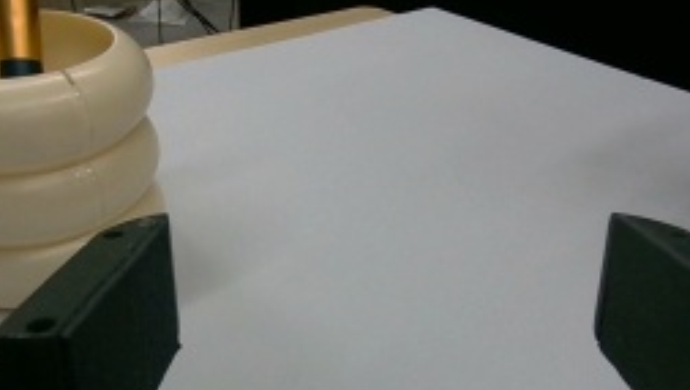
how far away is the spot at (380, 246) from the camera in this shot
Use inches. 11.8 inches
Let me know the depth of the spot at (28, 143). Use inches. 7.8 inches
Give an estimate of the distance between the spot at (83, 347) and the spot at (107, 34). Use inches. 8.2 inches
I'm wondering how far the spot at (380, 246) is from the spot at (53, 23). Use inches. 7.2 inches
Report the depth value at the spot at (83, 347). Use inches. 2.6 inches
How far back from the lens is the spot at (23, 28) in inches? 8.2 inches
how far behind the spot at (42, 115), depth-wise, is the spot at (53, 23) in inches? 2.4 inches
